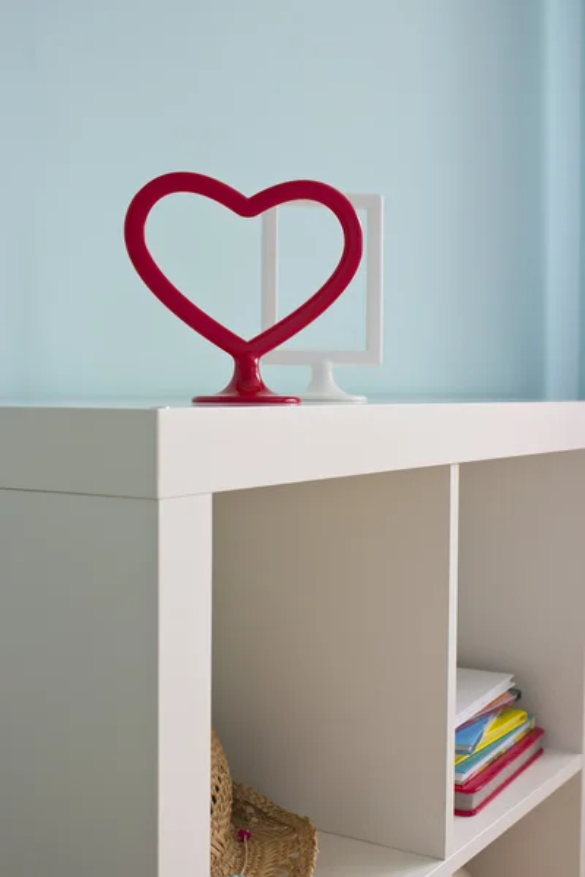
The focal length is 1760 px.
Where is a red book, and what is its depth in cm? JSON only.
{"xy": [497, 775], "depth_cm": 169.4}
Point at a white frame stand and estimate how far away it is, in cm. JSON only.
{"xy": [373, 306], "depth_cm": 156.1}
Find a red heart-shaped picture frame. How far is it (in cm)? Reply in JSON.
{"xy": [206, 323], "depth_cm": 130.5}
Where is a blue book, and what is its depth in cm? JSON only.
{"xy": [490, 753], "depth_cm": 171.3}
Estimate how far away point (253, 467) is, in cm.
120.0
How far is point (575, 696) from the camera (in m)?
1.839
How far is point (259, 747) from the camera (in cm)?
153.1
